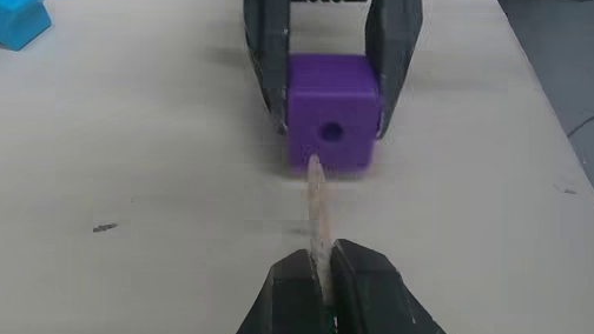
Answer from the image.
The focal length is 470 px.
**Question:** With the purple block at column 332, row 95 as the goal, is the required motion of the blue block at column 2, row 1 to the left or to the right in the image?
**Answer:** right

**Question:** Robot gripper fingers open to 1 centimetre: is the purple block at column 332, row 95 too wide to fit between them? Yes or no?
**Answer:** Yes

**Question:** If someone slid the blue block at column 2, row 1 over to the purple block at column 332, row 95, would it travel up or down in the frame?
**Answer:** down

